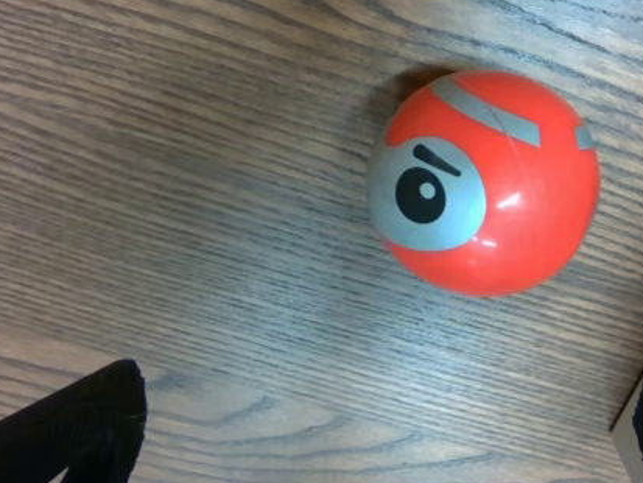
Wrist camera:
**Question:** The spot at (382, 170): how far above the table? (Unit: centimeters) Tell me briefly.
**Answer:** Its height is 4.3 cm.

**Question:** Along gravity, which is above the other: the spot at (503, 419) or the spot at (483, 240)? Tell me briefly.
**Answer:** It's the spot at (483, 240).

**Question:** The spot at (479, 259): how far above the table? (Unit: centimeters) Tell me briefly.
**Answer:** Its height is 5.6 cm.

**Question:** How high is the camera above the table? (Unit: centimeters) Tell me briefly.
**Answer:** The camera is at 15.8 cm.

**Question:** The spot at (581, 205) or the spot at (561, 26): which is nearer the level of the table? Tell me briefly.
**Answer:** It's the spot at (561, 26).

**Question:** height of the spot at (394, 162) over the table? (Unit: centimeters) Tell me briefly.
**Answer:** Its height is 4.5 cm.

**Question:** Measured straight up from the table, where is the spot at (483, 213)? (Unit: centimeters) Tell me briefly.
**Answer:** Its height is 5.7 cm.

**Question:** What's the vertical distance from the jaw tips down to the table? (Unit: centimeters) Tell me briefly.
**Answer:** The drop is 8.1 cm.

